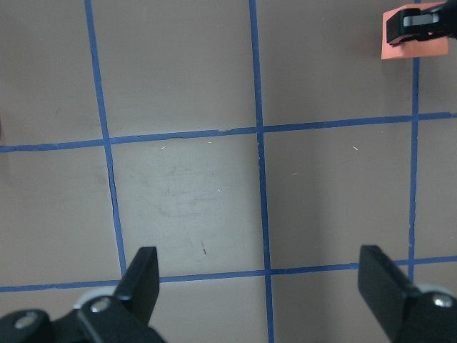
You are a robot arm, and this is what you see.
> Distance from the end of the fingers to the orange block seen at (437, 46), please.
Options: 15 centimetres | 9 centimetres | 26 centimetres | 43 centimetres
43 centimetres
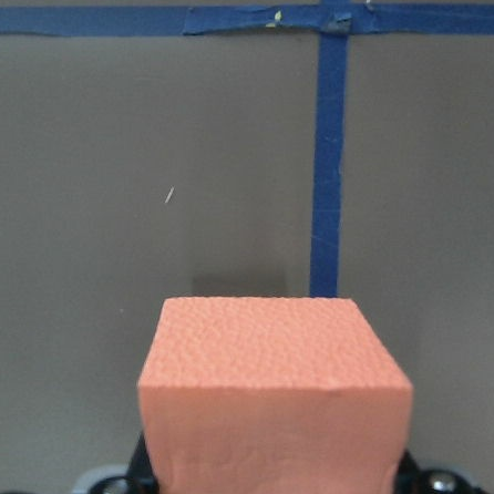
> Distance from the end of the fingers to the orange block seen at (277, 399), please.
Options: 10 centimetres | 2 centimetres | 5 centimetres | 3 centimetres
5 centimetres
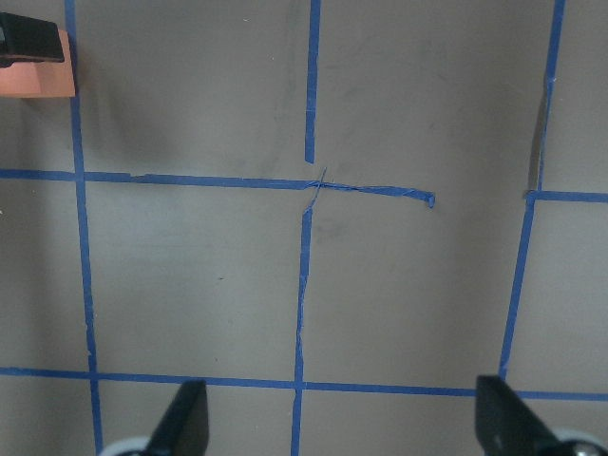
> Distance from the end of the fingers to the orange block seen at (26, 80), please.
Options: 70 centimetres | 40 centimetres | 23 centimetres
40 centimetres
